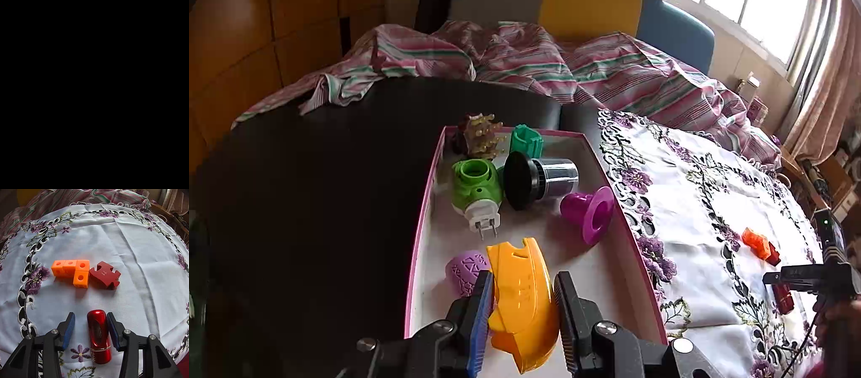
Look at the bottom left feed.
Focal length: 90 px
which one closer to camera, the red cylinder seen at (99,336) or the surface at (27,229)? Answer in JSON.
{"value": "red cylinder seen at (99,336)"}

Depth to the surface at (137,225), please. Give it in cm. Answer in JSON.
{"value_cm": 21.4}

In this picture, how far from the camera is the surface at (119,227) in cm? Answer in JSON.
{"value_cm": 19.8}

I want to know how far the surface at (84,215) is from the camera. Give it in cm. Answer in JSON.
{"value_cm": 21.9}

